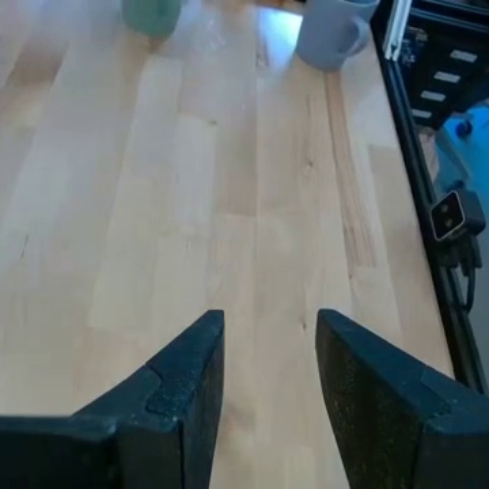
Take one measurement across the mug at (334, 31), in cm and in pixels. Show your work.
Physical span ~ 9.3 cm
Endpoints: (301, 23), (369, 40)
Span in pixels = sqrt((369 - 301)**2 + (40 - 23)**2) = 70 px
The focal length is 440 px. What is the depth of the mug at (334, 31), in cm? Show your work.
Distance = focal length * physical span / span in pixels = 440 * 9.3 / 70 = 58.5 cm
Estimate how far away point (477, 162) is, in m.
1.882
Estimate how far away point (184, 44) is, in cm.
58.0
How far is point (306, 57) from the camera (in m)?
0.612
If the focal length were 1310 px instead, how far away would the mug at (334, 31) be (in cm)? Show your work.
Distance = focal length * physical span / span in pixels = 1310 * 9.3 / 70 = 174.0 cm
